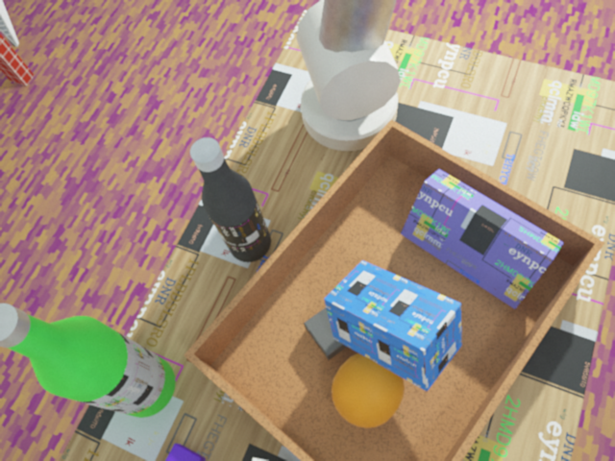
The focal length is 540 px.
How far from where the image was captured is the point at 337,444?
0.622 m

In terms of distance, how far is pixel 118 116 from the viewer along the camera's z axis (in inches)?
72.43

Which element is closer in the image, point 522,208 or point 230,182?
point 230,182

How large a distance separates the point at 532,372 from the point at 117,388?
1.535ft

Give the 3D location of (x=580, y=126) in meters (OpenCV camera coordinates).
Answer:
(0.393, -0.150, 0.771)

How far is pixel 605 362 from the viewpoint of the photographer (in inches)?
53.22

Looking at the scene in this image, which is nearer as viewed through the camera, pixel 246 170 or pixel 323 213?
pixel 323 213

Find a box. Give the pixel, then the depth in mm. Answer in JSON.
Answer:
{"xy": [479, 238], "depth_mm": 634}

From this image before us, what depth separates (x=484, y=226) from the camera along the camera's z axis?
2.040ft

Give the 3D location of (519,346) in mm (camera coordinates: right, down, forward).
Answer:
(256, 140, 648)

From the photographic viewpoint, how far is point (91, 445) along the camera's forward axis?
25.64 inches

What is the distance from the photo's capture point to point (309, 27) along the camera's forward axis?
27.38 inches

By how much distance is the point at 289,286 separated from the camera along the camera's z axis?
0.709 meters

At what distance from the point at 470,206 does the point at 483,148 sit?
0.182 meters

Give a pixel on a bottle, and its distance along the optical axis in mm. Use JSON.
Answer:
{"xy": [231, 204], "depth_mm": 595}

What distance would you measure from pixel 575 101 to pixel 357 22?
1.259 feet

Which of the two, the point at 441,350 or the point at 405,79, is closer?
the point at 441,350

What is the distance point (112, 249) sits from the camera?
1.626m

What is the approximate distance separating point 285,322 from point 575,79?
0.564 metres
